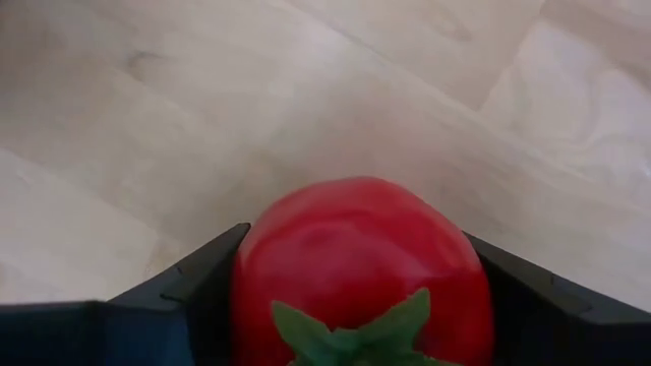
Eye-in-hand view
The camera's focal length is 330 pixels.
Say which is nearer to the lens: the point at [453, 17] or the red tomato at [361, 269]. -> red tomato at [361, 269]
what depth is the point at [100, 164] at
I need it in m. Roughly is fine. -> 0.12
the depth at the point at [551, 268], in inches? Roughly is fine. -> 5
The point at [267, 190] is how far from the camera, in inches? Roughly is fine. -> 5
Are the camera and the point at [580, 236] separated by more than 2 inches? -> yes
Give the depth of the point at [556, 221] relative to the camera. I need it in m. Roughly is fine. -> 0.11
